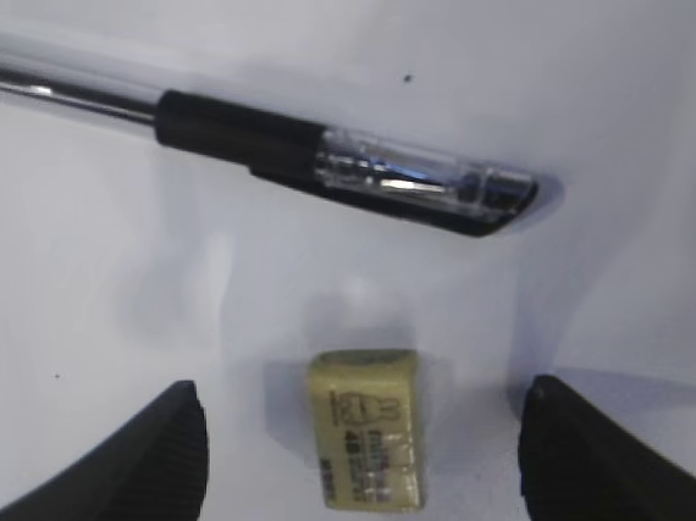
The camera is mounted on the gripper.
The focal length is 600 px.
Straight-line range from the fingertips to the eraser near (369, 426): 0.7 centimetres.
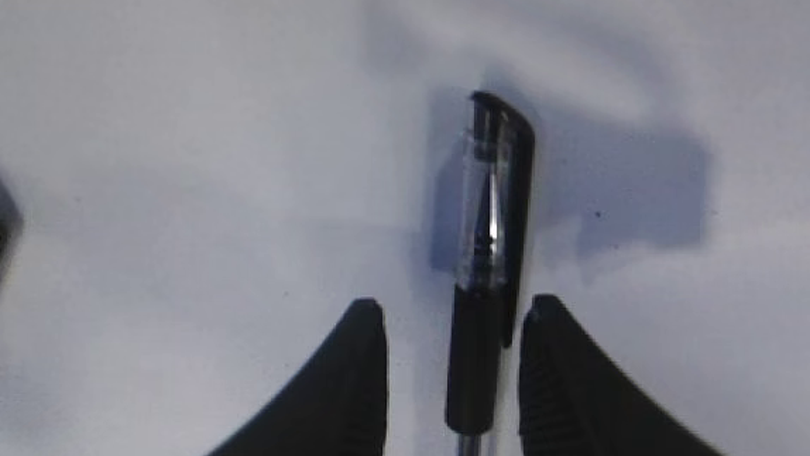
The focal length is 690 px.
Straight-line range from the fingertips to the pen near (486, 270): 1.6 centimetres.
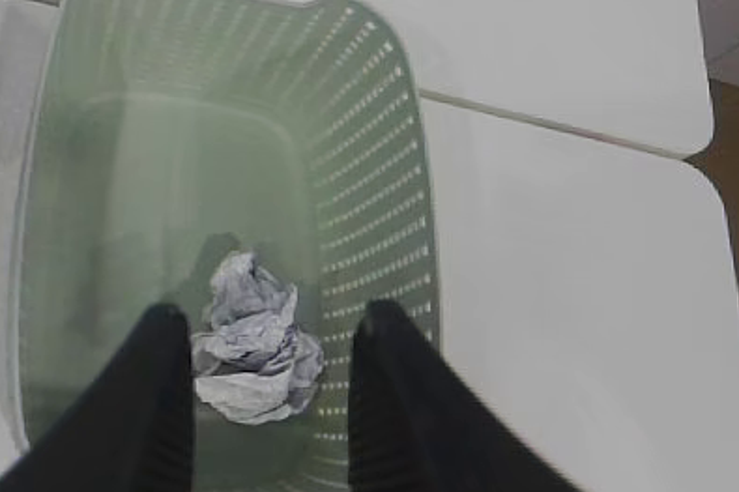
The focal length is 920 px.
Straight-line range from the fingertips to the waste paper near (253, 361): 25.0 centimetres.
